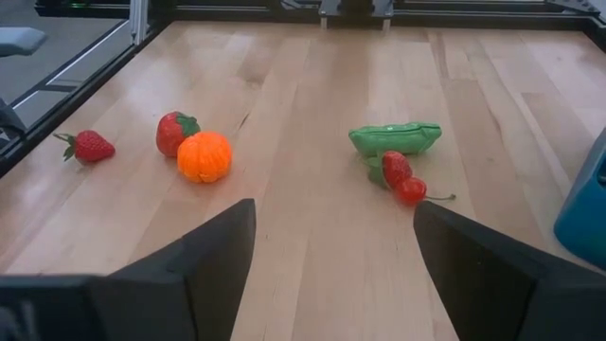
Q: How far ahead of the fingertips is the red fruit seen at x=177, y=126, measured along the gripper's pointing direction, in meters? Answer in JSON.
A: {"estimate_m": 0.211}
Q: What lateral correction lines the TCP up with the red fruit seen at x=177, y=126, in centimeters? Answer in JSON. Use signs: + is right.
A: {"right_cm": -13.8}
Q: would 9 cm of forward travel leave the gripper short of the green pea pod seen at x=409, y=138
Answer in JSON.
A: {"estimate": true}
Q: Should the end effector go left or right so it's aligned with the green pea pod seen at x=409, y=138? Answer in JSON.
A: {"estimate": "right"}
